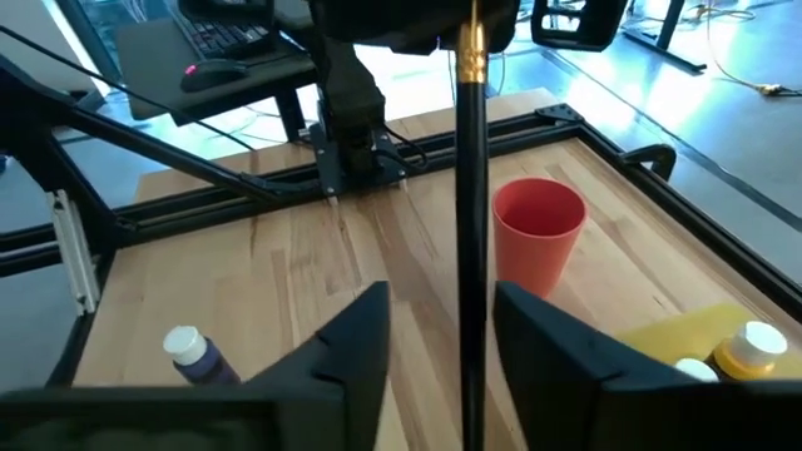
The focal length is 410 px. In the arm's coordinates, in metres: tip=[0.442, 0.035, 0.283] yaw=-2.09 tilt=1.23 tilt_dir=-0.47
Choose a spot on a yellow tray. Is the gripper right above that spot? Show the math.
Yellow tray: pixel (686, 336)
Where the gripper would land: (448, 293)
Offset right in the picture ≈ 0.199 m
Offset up in the picture ≈ 0.133 m (measured in the arm's xy plane; from this camera angle, the point appears below the landing spot)
Picture right, in the arm's axes = (cos(yaw), sin(yaw)) = (cos(-2.09), sin(-2.09)) = (-0.496, -0.868)
Picture up, in the arm's axes = (-sin(yaw), cos(yaw)) = (0.868, -0.496)
Move = offset right × picture right + offset up × picture up = 0.199 × (-0.496, -0.868) + 0.133 × (0.868, -0.496) = (0.017, -0.239) m
New position = tip + move = (0.442, 0.035) + (0.017, -0.239) = (0.459, -0.204) m
Distance to move = √(0.017² + (-0.239)²) = 0.240 m
Lined up (within 0.02 m)? 0.240 ≥ 0.02, so no
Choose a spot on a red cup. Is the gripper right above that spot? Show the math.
Red cup: pixel (539, 207)
Where the gripper would land: (448, 293)
Offset right in the picture ≈ 0.098 m
Offset up in the picture ≈ 0.261 m
Picture right, in the arm's axes = (cos(yaw), sin(yaw)) = (cos(-2.09), sin(-2.09)) = (-0.496, -0.868)
Picture up, in the arm's axes = (-sin(yaw), cos(yaw)) = (0.868, -0.496)
Move = offset right × picture right + offset up × picture up = 0.098 × (-0.496, -0.868) + 0.261 × (0.868, -0.496) = (0.178, -0.215) m
New position = tip + move = (0.442, 0.035) + (0.178, -0.215) = (0.620, -0.180) m
Distance to move = √(0.178² + (-0.215)²) = 0.279 m
Lined up (within 0.02 m)? 0.279 ≥ 0.02, so no
